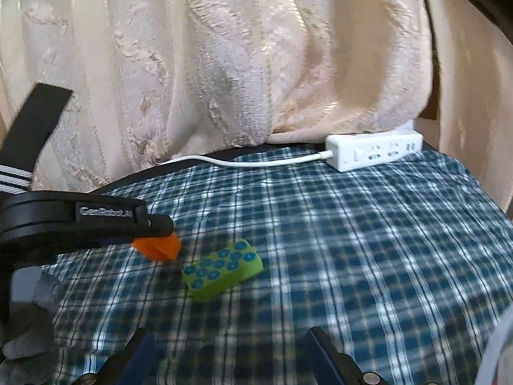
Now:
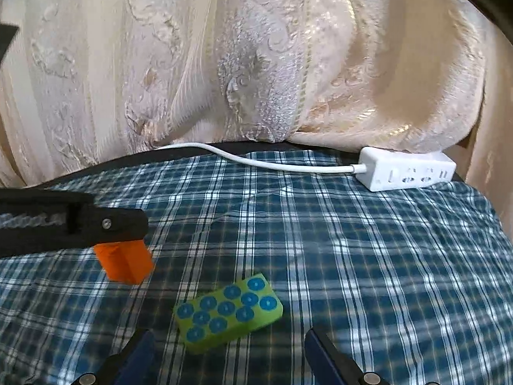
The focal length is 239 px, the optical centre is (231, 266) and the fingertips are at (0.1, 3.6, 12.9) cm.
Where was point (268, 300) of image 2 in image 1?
[250, 254]
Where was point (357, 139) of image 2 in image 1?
[323, 130]
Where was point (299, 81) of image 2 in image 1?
[264, 91]
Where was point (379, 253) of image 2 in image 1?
[345, 216]
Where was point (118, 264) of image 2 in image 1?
[151, 250]
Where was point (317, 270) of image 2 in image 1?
[291, 234]
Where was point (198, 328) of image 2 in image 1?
[199, 279]
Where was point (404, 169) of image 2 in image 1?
[367, 148]
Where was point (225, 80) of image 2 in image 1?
[206, 100]
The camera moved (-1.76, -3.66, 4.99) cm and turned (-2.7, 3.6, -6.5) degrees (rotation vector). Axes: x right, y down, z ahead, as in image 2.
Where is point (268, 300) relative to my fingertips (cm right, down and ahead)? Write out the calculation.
In image 1: (250, 254)
Lens distortion: small
Without the rotation = (250, 254) rotated by (2.7, -3.6, 6.5) degrees = (237, 244)
Disparity in y = 244 − 300 = -56 px
Pixels from centre = 244 − 266 = -22 px
Depth = (focal length × move down − pixels from centre × move ahead) ÷ disparity = (239 × (-3.66) − (-22) × 4.99) ÷ (-56) = (-874.74 − (-109.78)) ÷ (-56) = -764.96 ÷ (-56) = 13.7 cm
Right of the camera = (x − centre x) × depth ÷ focal length = (268 − 231) × 13.7 ÷ 239 = 2.1 cm
Down from the camera = (y − centre y) × depth ÷ focal length = (300 − 266) × 13.7 ÷ 239 = 1.9 cm
Offset = (right, down, depth) − fingertips = (2.1, 1.9, 13.7) − (0.1, 3.6, 12.9) = (2.0, -1.7, 0.8) cm
Would closing now pinch that exact spot? maybe
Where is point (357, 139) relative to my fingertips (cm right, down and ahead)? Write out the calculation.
In image 1: (323, 130)
Lens distortion: too large to triangulate
Estimated depth ≈ 22.2 cm
Right of the camera ≈ 14.8 cm
Down from the camera ≈ -14.8 cm
Offset = (right, down, depth) − fingertips = (14.8, -14.8, 22.2) − (0.1, 3.6, 12.9) = (14.7, -18.4, 9.3) cm
Would closing now pinch that exact spot? no
